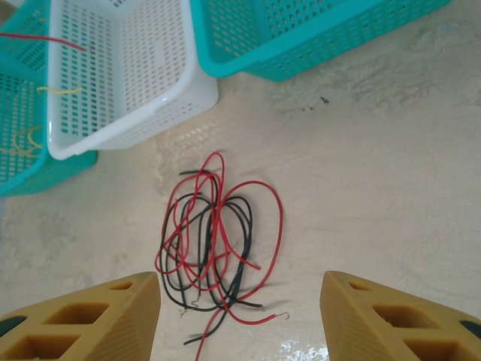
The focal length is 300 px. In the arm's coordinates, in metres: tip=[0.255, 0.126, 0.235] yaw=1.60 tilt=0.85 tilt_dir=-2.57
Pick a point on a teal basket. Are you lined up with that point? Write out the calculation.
Teal basket: pixel (299, 40)
Going straight down, the gripper lands at: (361, 260)
Gap right in the image ≈ -0.014 m
Gap up in the image ≈ 0.172 m
Image right, in the arm's axes = (cos(yaw), sin(yaw)) = (cos(1.60), sin(1.60)) = (-0.029, 1.000)
Image up, in the arm's axes = (-sin(yaw), cos(yaw)) = (-1.000, -0.029)
Move = gap right × image right + gap up × image up = -0.014 × (-0.029, 1.000) + 0.172 × (-1.000, -0.029) = (-0.172, -0.019) m
New position = tip + move = (0.255, 0.126) + (-0.172, -0.019) = (0.083, 0.107) m
Length of the move = √((-0.172)² + (-0.019)²) = 0.173 m
Lined up (within 0.02 m)? 0.173 ≥ 0.02, so no
